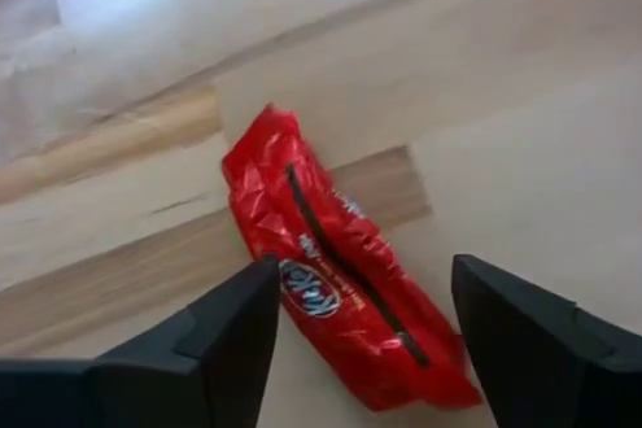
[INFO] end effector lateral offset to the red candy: Left by 0.3in.
